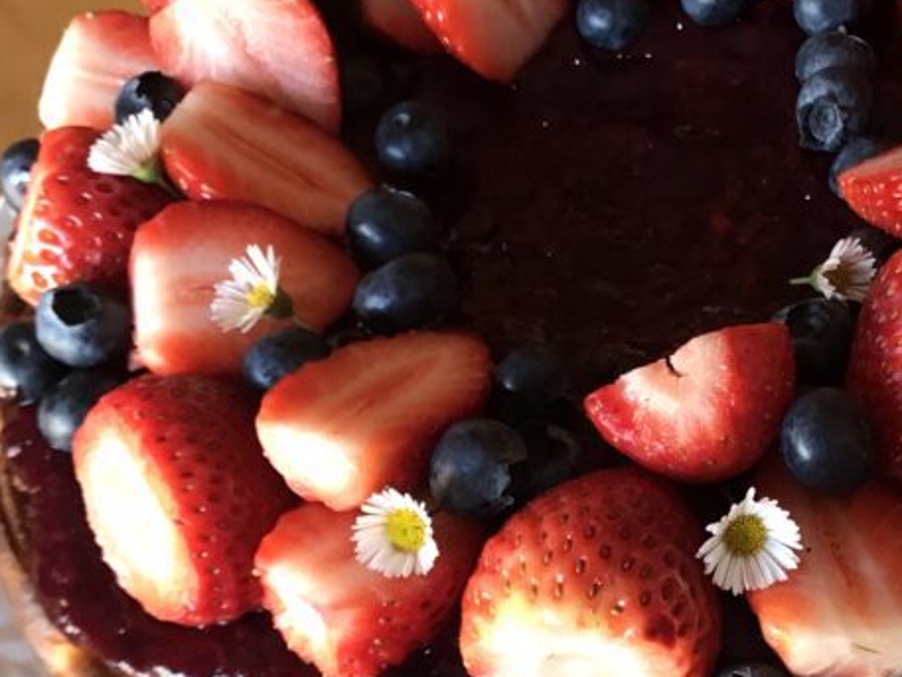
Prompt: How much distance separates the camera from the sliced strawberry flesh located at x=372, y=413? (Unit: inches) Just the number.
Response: 13.0

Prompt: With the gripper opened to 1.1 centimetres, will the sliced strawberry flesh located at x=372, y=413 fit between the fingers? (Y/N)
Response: N

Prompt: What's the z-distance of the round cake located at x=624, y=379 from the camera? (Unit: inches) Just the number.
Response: 12.9

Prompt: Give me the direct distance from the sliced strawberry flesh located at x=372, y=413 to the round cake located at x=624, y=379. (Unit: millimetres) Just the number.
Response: 35

